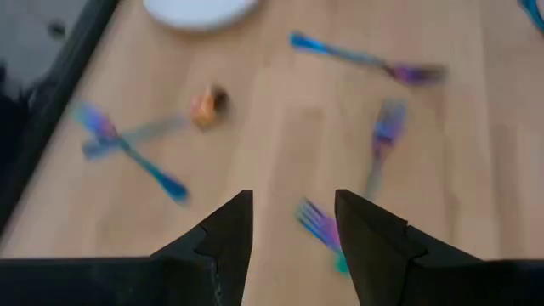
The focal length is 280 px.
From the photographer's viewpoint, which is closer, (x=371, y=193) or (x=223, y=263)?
(x=223, y=263)

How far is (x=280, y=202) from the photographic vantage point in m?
0.303

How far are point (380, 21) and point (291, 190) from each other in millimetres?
266

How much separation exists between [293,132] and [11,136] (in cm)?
37.0

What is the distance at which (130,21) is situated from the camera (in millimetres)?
429

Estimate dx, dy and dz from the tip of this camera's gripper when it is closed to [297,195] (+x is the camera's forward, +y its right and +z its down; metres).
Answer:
(0.195, 0.016, 0.024)

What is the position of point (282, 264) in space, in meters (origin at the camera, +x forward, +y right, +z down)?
(0.280, 0.009, 0.111)

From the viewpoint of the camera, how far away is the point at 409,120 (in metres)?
0.320

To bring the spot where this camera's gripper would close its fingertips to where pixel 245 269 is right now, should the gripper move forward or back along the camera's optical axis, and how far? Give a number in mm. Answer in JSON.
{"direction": "back", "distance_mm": 22}

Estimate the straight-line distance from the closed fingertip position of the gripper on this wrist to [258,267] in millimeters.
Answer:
198

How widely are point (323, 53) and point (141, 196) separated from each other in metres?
0.293

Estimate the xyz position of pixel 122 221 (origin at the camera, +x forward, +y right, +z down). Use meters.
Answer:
(0.315, -0.174, 0.076)

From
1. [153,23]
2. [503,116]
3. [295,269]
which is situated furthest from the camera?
[153,23]

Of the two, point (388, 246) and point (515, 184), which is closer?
point (388, 246)

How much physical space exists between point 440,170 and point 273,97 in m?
0.210

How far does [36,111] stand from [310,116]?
0.370 metres

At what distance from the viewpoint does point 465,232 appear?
0.272 meters

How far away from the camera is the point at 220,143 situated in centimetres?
33.7

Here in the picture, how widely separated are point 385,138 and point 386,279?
0.270 meters

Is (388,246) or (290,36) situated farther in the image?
(290,36)

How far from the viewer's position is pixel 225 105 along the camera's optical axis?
355 mm

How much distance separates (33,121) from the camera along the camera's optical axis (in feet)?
1.194

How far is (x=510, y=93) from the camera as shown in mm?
318

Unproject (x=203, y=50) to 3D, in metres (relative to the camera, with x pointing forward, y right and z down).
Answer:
(0.392, -0.101, -0.150)

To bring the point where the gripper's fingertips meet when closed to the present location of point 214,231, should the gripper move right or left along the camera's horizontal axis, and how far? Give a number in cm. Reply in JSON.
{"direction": "left", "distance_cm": 2.5}

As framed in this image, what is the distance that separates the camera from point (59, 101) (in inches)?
14.77

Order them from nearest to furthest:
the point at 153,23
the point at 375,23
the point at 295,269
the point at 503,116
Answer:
the point at 295,269 → the point at 503,116 → the point at 375,23 → the point at 153,23
